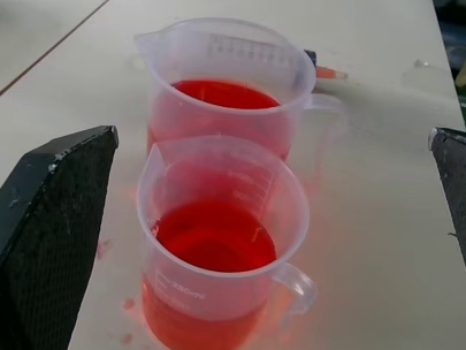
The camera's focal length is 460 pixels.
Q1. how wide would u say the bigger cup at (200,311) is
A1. Around 6.6 cm across.

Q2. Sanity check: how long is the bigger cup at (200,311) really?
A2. Around 10.8 cm, longest side.

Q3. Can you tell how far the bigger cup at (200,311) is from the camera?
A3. That's 19.6 cm.

